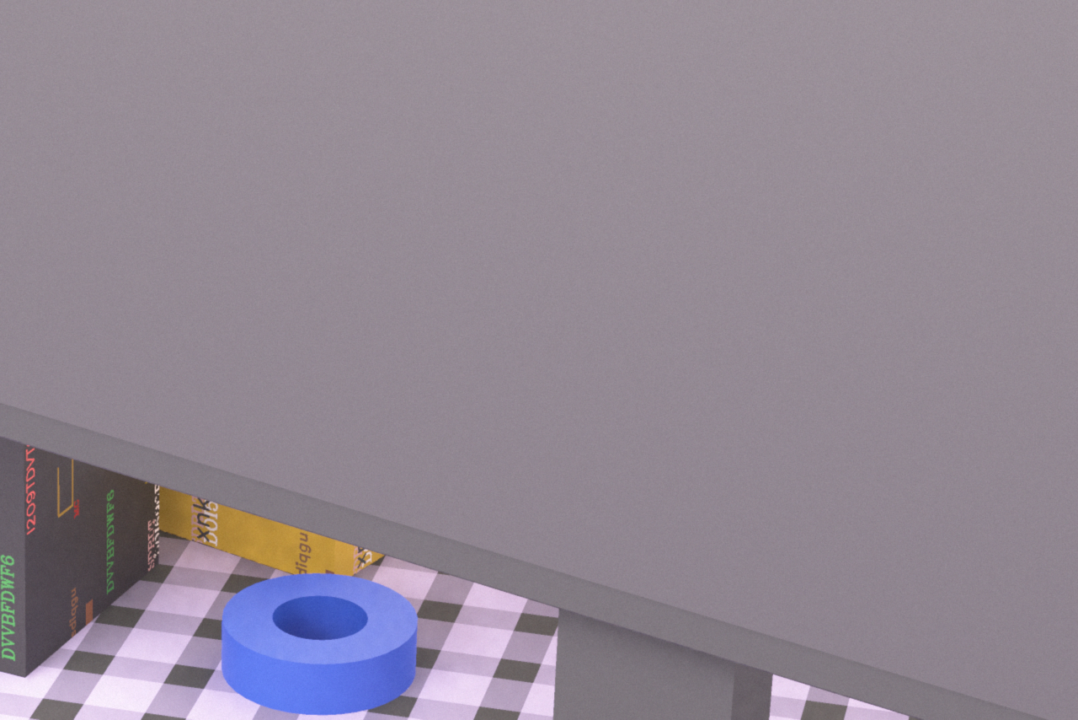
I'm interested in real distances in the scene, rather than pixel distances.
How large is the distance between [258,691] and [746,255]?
1.125 feet

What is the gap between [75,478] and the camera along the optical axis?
1.261m

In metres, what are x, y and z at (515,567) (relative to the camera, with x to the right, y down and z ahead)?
(-0.006, 0.057, 1.038)

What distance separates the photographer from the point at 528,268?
1003mm

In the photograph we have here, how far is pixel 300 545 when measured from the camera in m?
1.327

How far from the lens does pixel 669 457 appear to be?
100.0 cm

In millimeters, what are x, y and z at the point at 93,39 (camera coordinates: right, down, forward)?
(-124, -89, 1052)

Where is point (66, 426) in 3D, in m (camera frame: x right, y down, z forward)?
(-0.138, 0.019, 1.105)

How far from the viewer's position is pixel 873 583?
38.59 inches

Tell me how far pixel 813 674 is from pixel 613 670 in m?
0.069

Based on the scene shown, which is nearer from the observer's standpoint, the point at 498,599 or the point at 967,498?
the point at 967,498

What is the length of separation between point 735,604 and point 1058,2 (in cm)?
19.6

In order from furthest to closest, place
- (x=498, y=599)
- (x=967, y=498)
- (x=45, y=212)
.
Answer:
1. (x=498, y=599)
2. (x=45, y=212)
3. (x=967, y=498)

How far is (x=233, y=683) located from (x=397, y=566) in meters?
0.109

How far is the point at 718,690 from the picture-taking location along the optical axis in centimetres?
102.9

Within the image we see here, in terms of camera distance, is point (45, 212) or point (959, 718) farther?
point (45, 212)

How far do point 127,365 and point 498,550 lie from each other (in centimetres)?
12.7

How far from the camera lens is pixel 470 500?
1038mm

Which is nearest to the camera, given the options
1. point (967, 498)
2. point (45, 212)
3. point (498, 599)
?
point (967, 498)

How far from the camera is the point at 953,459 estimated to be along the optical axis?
0.956 meters

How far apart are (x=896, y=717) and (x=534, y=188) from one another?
1.100 feet

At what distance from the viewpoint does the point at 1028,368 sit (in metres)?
0.936
